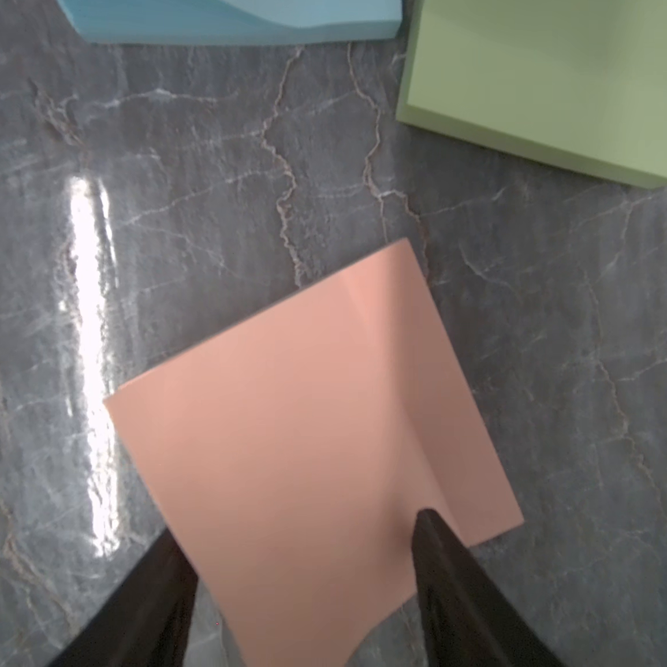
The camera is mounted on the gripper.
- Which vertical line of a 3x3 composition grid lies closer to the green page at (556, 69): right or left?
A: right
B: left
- A
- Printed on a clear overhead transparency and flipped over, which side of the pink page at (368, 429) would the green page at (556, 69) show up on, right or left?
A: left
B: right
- A
